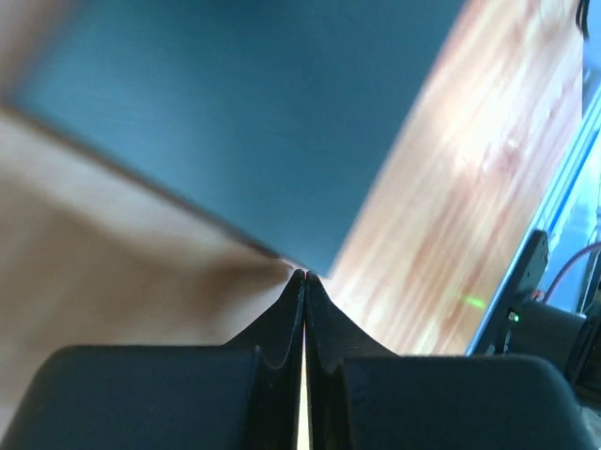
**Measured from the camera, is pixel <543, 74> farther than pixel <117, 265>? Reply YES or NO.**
YES

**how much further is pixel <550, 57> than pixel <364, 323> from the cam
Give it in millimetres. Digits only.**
87

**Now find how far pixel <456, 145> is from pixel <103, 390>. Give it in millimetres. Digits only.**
231

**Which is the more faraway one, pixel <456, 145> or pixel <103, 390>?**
pixel <456, 145>

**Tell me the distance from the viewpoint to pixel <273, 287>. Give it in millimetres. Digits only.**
149

